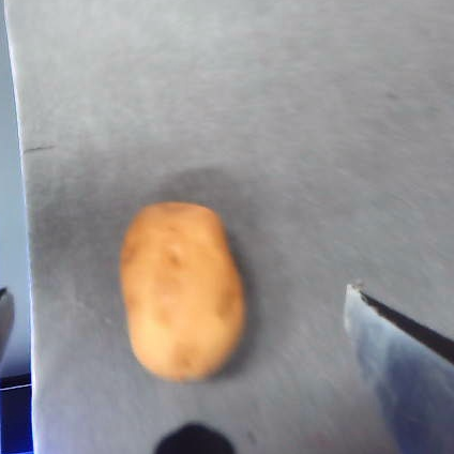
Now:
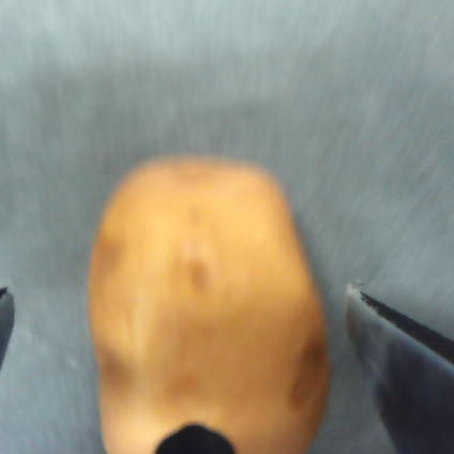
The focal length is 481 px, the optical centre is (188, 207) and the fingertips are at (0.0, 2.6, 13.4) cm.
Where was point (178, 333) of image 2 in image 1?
[166, 290]
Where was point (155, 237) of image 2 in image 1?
[153, 240]
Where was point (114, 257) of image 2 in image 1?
[131, 251]
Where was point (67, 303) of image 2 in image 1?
[104, 286]
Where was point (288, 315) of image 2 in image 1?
[219, 280]
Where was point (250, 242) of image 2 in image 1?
[200, 243]
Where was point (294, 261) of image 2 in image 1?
[224, 253]
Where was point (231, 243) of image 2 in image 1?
[191, 243]
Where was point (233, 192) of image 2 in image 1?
[192, 217]
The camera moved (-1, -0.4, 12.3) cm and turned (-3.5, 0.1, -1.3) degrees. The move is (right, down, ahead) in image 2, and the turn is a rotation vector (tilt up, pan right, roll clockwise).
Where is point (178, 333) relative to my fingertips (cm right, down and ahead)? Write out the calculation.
Match in image 1: (166, 290)
Lens distortion: small
Corrected for the turn = (166, 290) rotated by (3.5, -0.1, 1.3) degrees = (164, 260)
Disparity in y = 260 - 333 = -73 px
Pixels from centre = 260 - 207 = 53 px
Depth = (focal length * move down - pixels from centre * move ahead) / disparity = (481 * (-0.4) - 53 * 12.3) / (-73) = (-192.4 - 651.9) / (-73) = -844.3 / (-73) = 11.6 cm
Right of the camera = (x - centre x) * depth / focal length = (178 - 188) * 11.6 / 481 = -0.2 cm
Down from the camera = (y - centre y) * depth / focal length = (333 - 207) * 11.6 / 481 = 3.0 cm
Offset = (right, down, depth) - fingertips = (-0.2, 3.0, 11.6) - (0.0, 2.6, 13.4) = (-0.2, 0.4, -1.8) cm
Between the fingers? yes
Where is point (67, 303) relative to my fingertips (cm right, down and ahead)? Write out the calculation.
Match in image 1: (104, 286)
Lens distortion: small
Corrected for the turn = (104, 286) rotated by (3.5, -0.1, 1.3) degrees = (102, 254)
Disparity in y = 254 - 303 = -49 px
Pixels from centre = 254 - 207 = 47 px
Depth = (focal length * move down - pixels from centre * move ahead) / disparity = (481 * (-0.4) - 47 * 12.3) / (-49) = (-192.4 - 578.1) / (-49) = -770.5 / (-49) = 15.7 cm
Right of the camera = (x - centre x) * depth / focal length = (67 - 188) * 15.7 / 481 = -3.9 cm
Down from the camera = (y - centre y) * depth / focal length = (303 - 207) * 15.7 / 481 = 3.1 cm
Offset = (right, down, depth) - fingertips = (-3.9, 3.1, 15.7) - (0.0, 2.6, 13.4) = (-3.9, 0.5, 2.3) cm
Between the fingers? no
